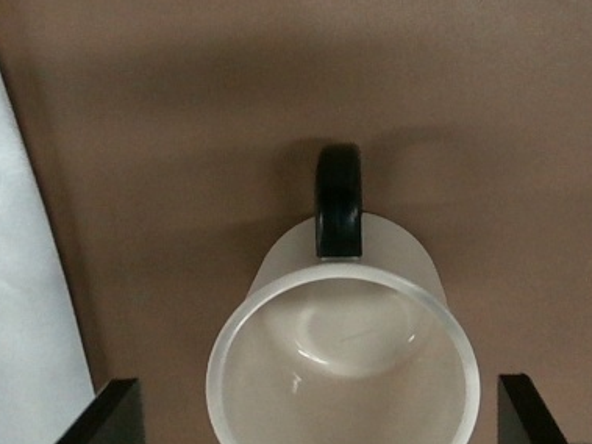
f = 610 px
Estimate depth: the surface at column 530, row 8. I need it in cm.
Roughly 24.5 centimetres.

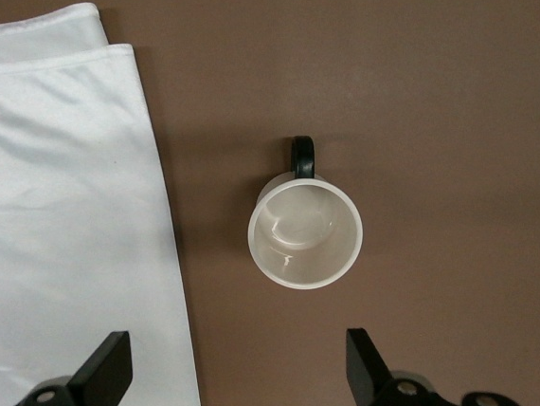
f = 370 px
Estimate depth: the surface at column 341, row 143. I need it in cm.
Roughly 36.9 centimetres.

